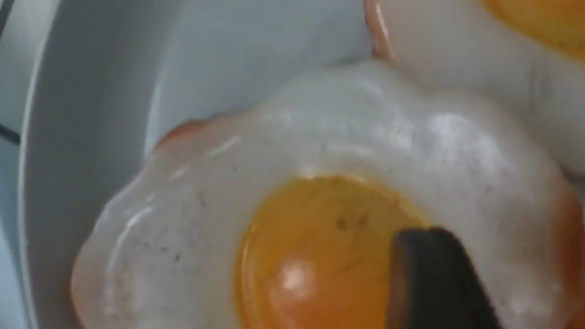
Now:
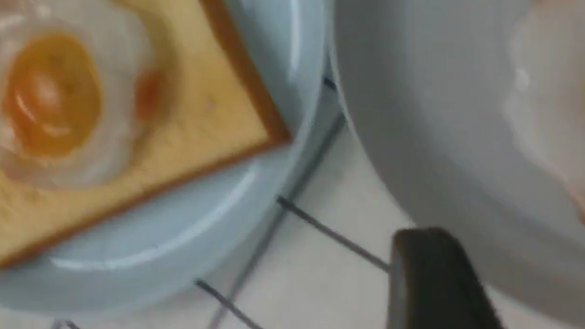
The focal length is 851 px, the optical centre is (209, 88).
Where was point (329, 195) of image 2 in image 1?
out of view
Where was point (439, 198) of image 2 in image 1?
out of view
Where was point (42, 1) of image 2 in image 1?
out of view
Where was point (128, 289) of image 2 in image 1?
out of view
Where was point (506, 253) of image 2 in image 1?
out of view
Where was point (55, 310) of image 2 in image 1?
out of view
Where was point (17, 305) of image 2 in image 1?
out of view
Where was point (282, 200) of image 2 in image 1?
out of view
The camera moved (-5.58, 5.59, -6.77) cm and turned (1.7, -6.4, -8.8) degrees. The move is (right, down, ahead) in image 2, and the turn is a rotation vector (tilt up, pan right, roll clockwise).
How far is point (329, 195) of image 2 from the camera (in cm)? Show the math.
In image 1: out of view, so can't triangulate
Depth by eye ≈ 25.7 cm
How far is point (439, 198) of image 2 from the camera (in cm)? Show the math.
In image 1: out of view, so can't triangulate
Depth by eye ≈ 23.2 cm
